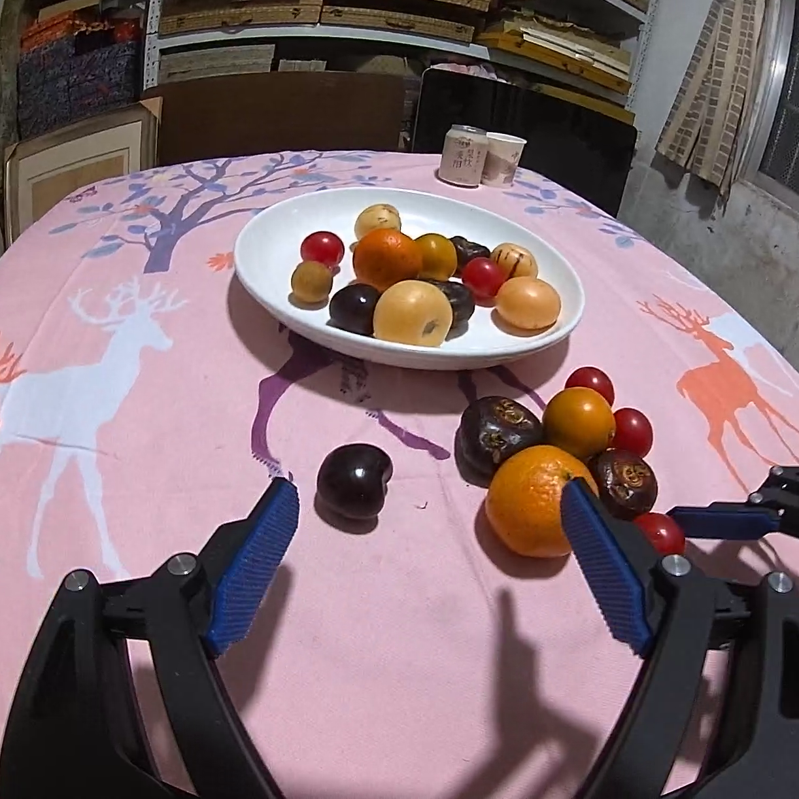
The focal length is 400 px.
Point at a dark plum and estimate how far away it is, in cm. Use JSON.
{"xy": [354, 479], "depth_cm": 14.8}
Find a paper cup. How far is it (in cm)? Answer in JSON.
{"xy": [505, 159], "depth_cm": 54.4}
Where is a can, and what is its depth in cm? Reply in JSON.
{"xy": [462, 155], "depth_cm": 51.5}
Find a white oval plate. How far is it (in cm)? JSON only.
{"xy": [278, 231], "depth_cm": 29.0}
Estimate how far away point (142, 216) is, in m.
0.336
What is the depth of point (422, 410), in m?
0.211
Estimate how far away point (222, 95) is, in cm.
91.1
